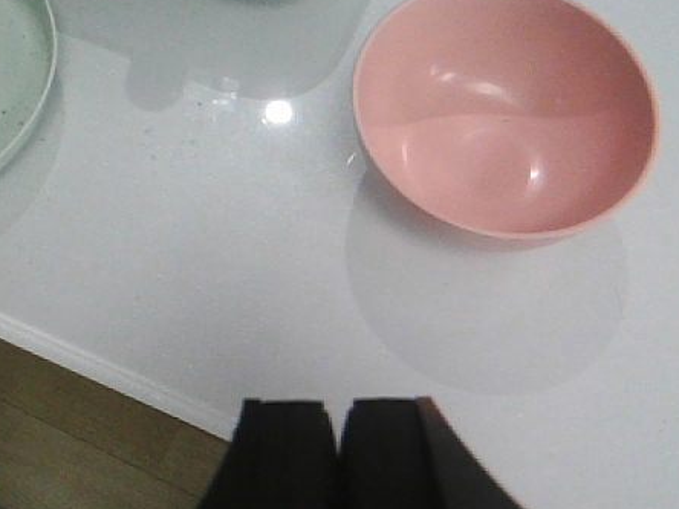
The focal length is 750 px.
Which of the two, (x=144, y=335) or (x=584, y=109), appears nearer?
(x=144, y=335)

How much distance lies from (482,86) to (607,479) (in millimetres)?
192

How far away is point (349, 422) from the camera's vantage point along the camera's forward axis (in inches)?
4.22

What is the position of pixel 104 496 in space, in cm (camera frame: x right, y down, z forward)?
(-32.3, 33.2, 103.7)

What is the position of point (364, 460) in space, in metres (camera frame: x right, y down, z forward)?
(0.003, 0.027, 0.098)

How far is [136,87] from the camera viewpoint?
387 millimetres

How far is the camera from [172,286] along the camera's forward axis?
347 millimetres

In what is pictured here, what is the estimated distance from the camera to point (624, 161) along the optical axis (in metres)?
0.35

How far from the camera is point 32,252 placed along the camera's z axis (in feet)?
1.14

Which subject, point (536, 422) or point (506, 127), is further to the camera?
point (506, 127)

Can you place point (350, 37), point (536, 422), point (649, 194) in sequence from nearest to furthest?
point (536, 422) < point (649, 194) < point (350, 37)

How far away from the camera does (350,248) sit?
0.36 metres

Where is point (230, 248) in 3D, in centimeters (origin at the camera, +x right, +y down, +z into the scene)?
(-5.2, -0.3, 35.7)

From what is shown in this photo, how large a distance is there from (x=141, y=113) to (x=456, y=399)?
0.21 m

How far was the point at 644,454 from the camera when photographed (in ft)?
1.09

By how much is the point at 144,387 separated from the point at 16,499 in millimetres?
831

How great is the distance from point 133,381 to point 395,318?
12.1cm

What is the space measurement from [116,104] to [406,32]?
0.15 m

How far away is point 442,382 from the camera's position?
339 mm

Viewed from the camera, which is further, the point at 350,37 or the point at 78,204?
the point at 350,37

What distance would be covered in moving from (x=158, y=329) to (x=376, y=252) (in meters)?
0.11

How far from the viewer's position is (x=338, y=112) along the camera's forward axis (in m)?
0.39

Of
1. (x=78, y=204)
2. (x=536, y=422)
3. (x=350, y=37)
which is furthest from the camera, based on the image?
(x=350, y=37)
